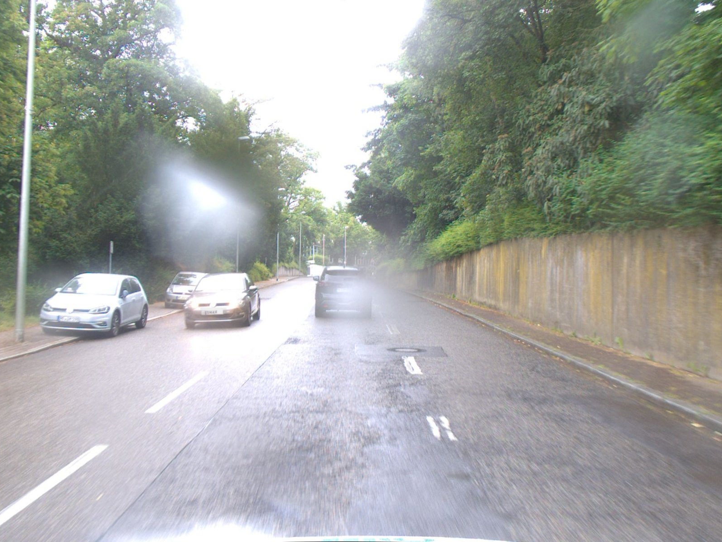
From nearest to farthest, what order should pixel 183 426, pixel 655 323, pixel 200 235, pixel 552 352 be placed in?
1. pixel 183 426
2. pixel 655 323
3. pixel 552 352
4. pixel 200 235

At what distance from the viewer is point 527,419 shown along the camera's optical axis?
25.2 ft

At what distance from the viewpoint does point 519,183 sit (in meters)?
21.3

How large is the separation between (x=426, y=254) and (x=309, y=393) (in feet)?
125

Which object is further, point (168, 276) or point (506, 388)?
point (168, 276)

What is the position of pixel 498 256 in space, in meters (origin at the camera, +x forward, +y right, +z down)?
(26.88, 5.05, -0.50)

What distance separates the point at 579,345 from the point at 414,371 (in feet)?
16.2

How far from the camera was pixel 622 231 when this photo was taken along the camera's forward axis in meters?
14.2

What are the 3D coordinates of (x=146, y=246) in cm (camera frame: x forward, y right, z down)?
(3006, -893, -98)

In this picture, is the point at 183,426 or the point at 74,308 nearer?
the point at 183,426

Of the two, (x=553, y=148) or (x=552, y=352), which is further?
(x=553, y=148)

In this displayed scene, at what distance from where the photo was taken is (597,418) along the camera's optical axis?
7810 mm

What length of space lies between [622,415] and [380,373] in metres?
3.75

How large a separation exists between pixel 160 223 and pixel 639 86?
21.2 metres

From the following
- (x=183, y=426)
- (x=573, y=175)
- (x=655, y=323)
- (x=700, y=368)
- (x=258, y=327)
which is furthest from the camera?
(x=258, y=327)

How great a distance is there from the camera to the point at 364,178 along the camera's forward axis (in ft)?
188

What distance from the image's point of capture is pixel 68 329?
57.6 feet

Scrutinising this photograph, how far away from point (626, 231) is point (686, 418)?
6498 millimetres

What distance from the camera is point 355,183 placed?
58623 millimetres

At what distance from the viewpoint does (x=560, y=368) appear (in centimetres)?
1213

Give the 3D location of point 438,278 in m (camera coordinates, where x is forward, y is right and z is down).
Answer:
(44.53, 4.72, 0.45)

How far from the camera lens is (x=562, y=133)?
1622cm

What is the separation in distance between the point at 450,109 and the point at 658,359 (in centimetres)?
1203
